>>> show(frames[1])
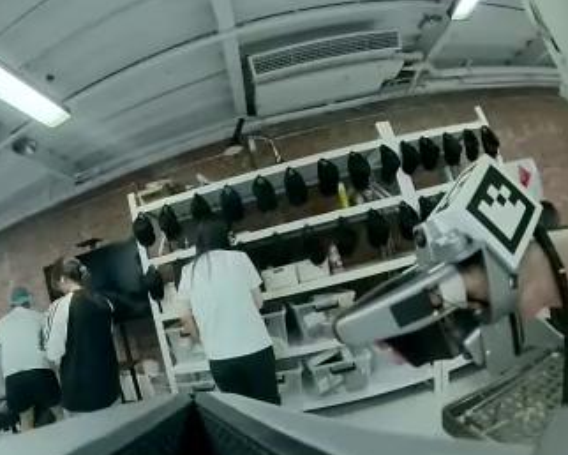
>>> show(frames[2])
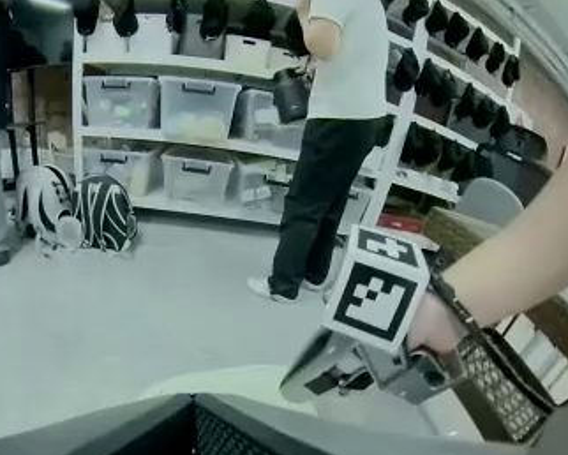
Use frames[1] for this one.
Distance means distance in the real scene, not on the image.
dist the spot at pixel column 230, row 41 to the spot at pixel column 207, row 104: 0.9 m
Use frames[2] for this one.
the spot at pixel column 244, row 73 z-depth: 1.4 m
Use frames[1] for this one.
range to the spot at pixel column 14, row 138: 1.3 m
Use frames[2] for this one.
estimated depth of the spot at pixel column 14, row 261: 0.8 m
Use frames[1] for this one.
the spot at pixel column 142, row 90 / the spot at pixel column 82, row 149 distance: 1.0 m
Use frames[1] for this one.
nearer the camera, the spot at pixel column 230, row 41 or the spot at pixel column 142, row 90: the spot at pixel column 230, row 41
